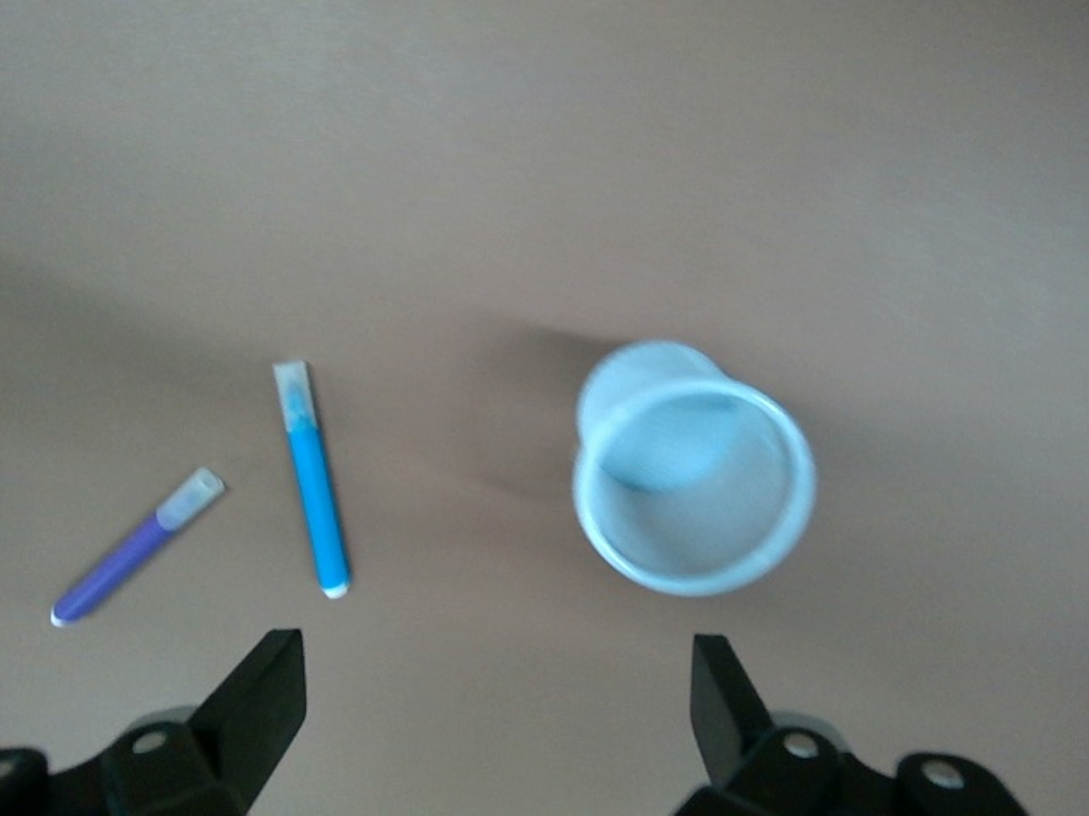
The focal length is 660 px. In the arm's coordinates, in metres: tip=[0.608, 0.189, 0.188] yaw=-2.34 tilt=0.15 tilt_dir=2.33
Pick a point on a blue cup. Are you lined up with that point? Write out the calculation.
Blue cup: at (693, 483)
Where the gripper would land: (526, 428)
Gap right in the picture ≈ 0.089 m
Gap up in the picture ≈ -0.030 m
Picture right, in the arm's axes = (cos(yaw), sin(yaw)) = (cos(-2.34), sin(-2.34)) = (-0.696, -0.718)
Picture up, in the arm's axes = (-sin(yaw), cos(yaw)) = (0.718, -0.696)
Move = gap right * picture right + gap up * picture up = 0.089 * (-0.696, -0.718) + (-0.030) * (0.718, -0.696) = (-0.083, -0.043) m
New position = tip + move = (0.608, 0.189) + (-0.083, -0.043) = (0.525, 0.146) m
Distance to move = sqrt((-0.083)^2 + (-0.043)^2) = 0.093 m
Lined up (within 0.02 m)? 0.093 >= 0.02, so no
